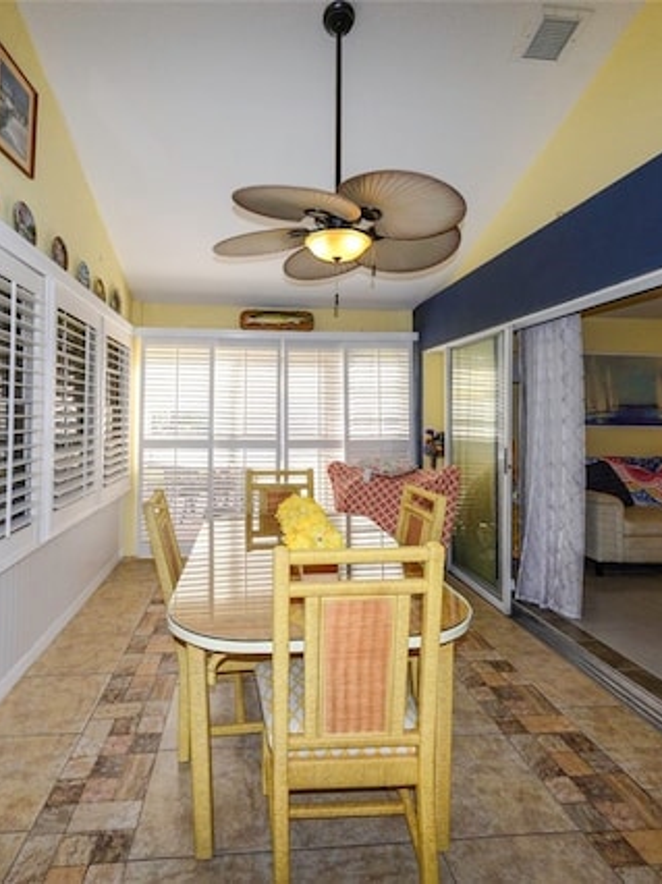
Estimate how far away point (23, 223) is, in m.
2.552
